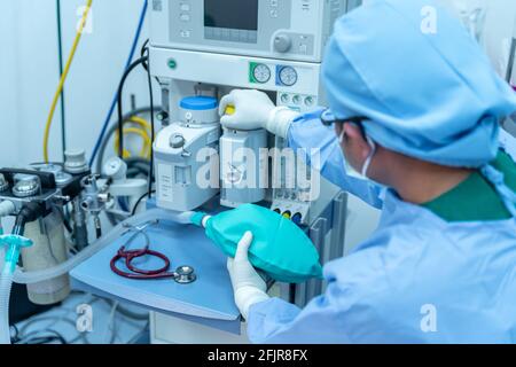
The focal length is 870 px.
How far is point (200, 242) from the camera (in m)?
2.045
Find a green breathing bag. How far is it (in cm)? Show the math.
Pixel: (267, 242)
Endpoints: (197, 218), (321, 270)
Size in pixels = sqrt((321 - 197)^2 + (270 - 218)^2) = 134 px
Physical size: about 27.9 cm
Distance from the camera = focal length * physical size / size in pixels = 870 * 27.9 / 134 = 181.1 cm
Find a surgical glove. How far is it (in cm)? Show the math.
Pixel: (245, 278)
Endpoints: (244, 234), (247, 318)
Size in pixels = sqrt((247 - 244)^2 + (318 - 234)^2) = 84 px
Physical size: about 17.2 cm
Distance from the camera = focal length * physical size / size in pixels = 870 * 17.2 / 84 = 178.1 cm
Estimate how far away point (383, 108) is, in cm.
149.1
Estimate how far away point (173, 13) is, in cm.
201.4
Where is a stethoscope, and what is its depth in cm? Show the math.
Pixel: (137, 254)
Endpoints: (120, 247), (194, 281)
Size in pixels = sqrt((194 - 120)^2 + (281 - 247)^2) = 81 px
Physical size: about 17.5 cm
Distance from the camera = focal length * physical size / size in pixels = 870 * 17.5 / 81 = 188.0 cm
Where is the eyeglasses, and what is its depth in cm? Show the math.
Pixel: (334, 120)
Endpoints: (320, 118), (368, 119)
Size in pixels = sqrt((368 - 320)^2 + (119 - 118)^2) = 48 px
Physical size: about 9.3 cm
Distance from the camera = focal length * physical size / size in pixels = 870 * 9.3 / 48 = 168.6 cm
